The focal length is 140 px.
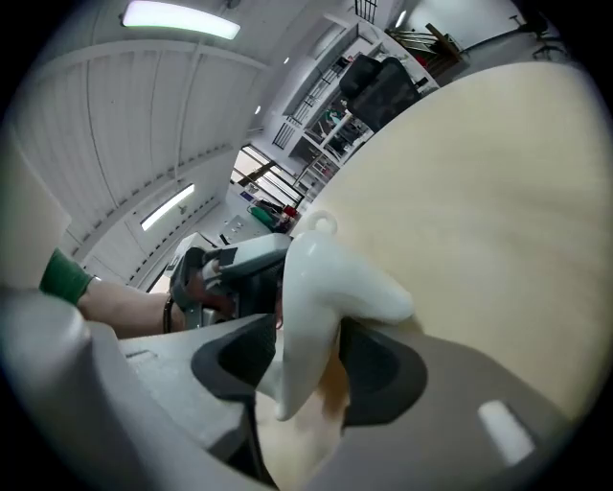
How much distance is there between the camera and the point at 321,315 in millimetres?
82

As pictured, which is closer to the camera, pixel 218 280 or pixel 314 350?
pixel 314 350

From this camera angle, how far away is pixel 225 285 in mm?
124

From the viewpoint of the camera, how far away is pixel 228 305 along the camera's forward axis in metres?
0.133

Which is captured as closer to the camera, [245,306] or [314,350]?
[314,350]

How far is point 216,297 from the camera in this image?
130 mm

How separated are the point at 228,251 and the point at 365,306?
0.122 m

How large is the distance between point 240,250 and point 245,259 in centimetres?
1.3

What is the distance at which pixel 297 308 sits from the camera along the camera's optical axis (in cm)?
8.2

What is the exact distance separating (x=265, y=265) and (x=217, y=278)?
0.052 metres

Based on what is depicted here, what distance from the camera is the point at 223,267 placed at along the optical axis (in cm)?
11.7

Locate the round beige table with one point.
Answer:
(479, 182)

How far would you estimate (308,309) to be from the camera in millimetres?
81

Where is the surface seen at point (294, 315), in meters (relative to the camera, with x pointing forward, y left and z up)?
(0.083, 0.008, -0.045)

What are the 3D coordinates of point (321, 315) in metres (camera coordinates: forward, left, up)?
(0.082, -0.008, -0.044)

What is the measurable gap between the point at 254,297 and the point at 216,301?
0.047 metres

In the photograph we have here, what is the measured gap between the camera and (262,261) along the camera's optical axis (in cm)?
11.3

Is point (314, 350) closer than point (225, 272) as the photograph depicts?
Yes
